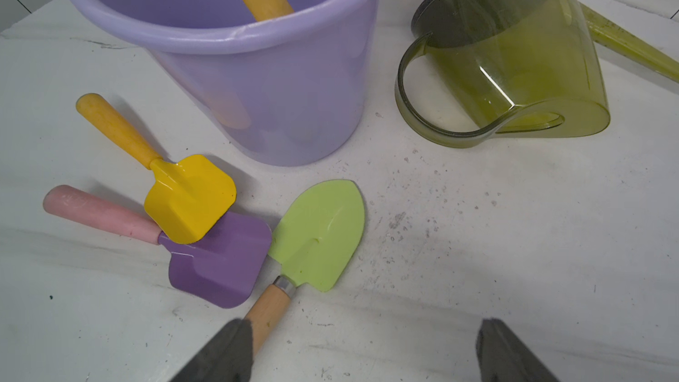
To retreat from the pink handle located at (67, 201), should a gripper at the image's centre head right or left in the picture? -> Right.
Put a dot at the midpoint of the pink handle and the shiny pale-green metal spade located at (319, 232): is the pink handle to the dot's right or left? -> Left.
